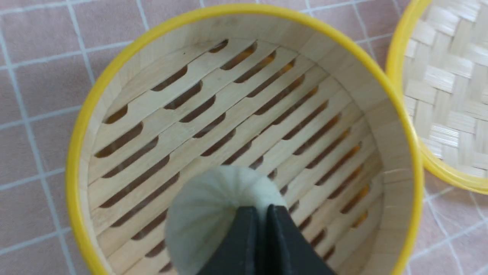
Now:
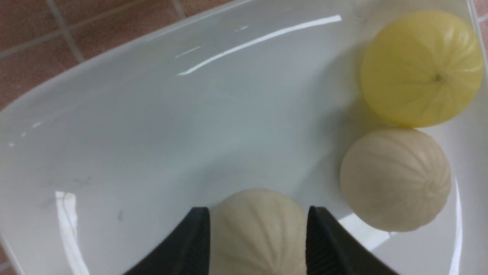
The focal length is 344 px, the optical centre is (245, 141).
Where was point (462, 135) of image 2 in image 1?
out of view
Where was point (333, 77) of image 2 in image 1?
out of view
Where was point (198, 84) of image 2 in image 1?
out of view
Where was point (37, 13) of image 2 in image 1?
out of view
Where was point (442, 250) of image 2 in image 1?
out of view
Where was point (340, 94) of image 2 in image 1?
out of view
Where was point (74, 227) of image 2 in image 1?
out of view
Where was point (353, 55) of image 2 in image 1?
out of view
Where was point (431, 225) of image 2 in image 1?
out of view
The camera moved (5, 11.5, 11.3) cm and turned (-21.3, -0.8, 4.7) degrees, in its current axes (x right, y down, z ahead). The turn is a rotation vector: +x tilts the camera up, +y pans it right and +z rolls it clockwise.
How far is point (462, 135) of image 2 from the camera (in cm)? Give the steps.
In image 1: out of view, so can't triangulate
Depth by eye ≈ 21.9 cm
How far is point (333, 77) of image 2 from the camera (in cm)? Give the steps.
In image 1: out of view, so can't triangulate
Depth by eye ≈ 17.8 cm
